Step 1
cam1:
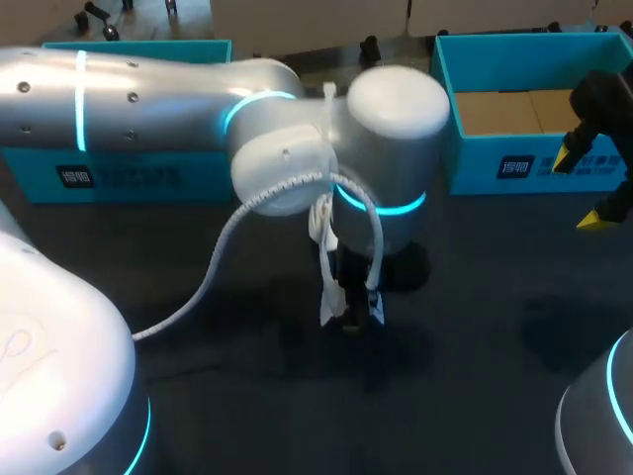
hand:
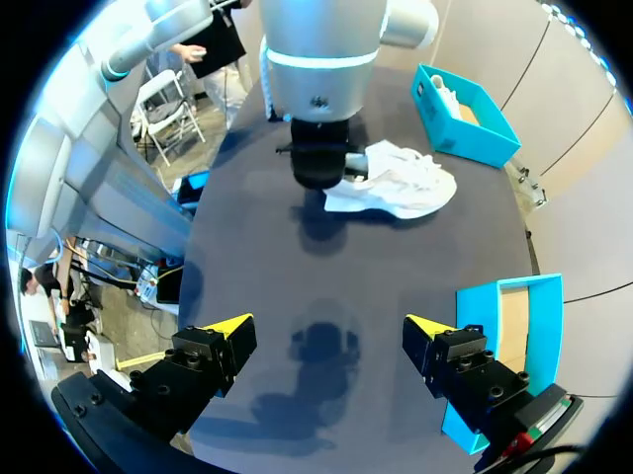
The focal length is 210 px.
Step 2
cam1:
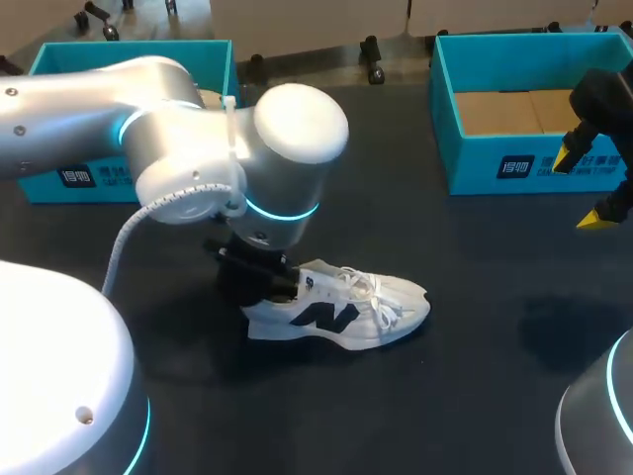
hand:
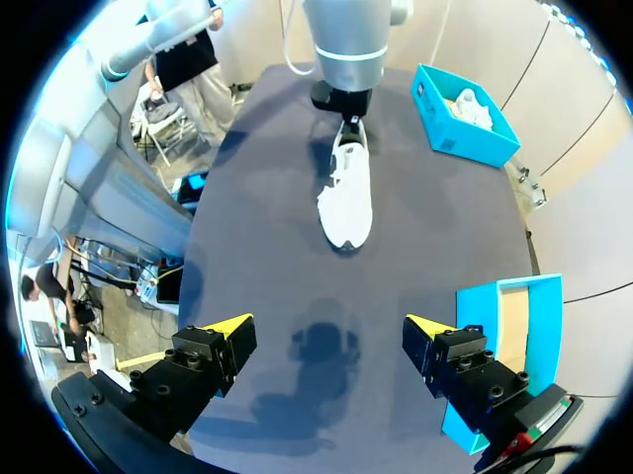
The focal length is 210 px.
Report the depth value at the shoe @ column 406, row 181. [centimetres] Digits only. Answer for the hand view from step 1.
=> 36
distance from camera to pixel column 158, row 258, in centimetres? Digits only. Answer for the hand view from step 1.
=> 81
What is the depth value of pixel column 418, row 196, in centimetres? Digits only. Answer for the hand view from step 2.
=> 47
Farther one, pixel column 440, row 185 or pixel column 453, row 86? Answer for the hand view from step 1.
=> pixel column 453, row 86
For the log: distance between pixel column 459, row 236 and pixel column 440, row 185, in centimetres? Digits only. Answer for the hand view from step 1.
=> 15
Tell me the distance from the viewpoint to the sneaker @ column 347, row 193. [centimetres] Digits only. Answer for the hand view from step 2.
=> 38
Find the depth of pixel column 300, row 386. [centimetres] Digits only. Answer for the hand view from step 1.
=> 34
